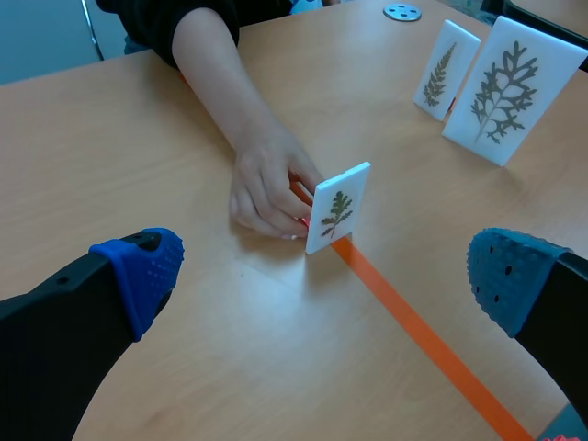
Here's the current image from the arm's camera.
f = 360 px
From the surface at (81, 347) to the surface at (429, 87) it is 20.9 in.
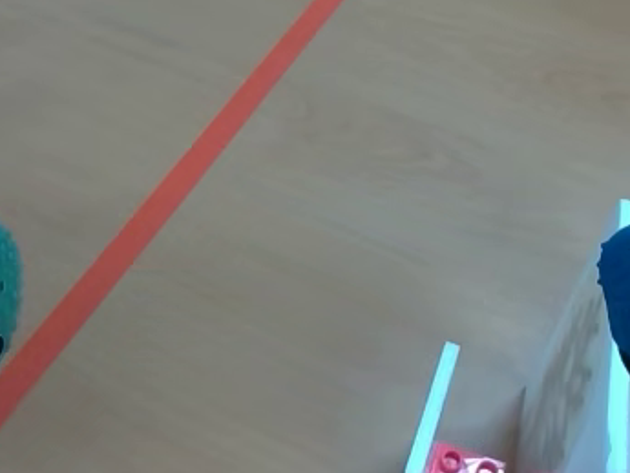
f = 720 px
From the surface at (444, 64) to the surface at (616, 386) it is 13.5 in.
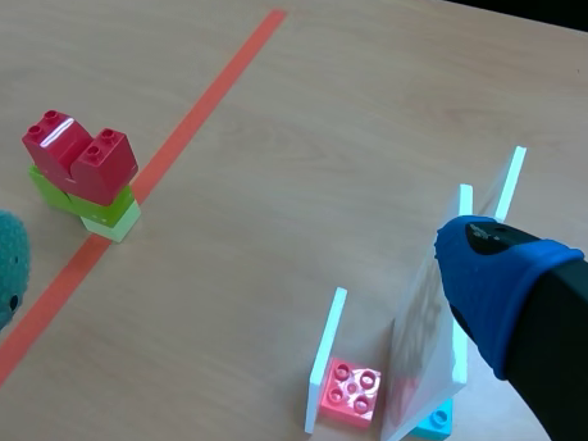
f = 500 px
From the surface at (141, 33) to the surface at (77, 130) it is 10.2 in.
